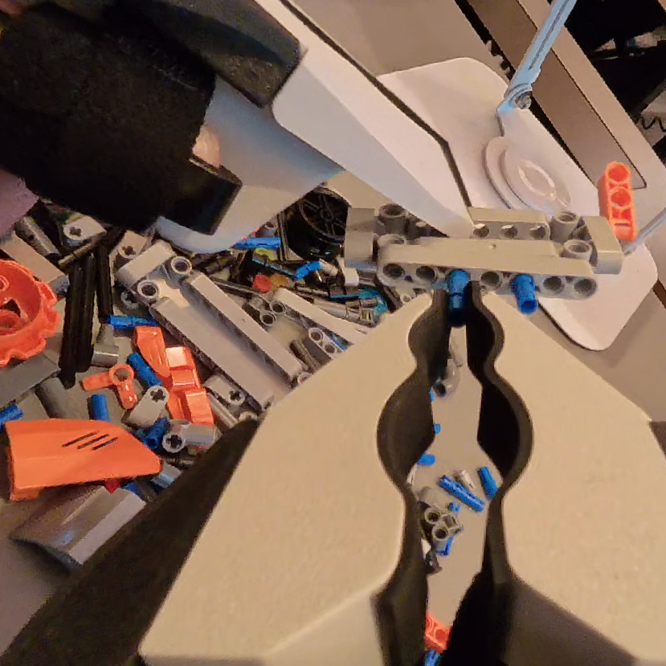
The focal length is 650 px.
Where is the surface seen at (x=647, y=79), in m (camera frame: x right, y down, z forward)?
(0.998, -0.801, 1.913)

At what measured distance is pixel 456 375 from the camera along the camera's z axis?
312 millimetres

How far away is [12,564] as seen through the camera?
0.665 ft

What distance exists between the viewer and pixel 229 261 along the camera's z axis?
0.290 meters

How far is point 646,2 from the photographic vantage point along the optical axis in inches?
81.71

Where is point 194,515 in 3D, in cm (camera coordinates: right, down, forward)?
(-1.6, 2.2, 8.2)

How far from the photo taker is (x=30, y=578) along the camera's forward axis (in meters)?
0.203

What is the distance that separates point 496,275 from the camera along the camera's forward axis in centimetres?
15.9

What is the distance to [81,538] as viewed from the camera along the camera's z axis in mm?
195

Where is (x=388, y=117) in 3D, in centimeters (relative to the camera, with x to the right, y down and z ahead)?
(1.4, -4.9, 14.8)

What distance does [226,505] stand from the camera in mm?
83

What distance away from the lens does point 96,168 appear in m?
0.132
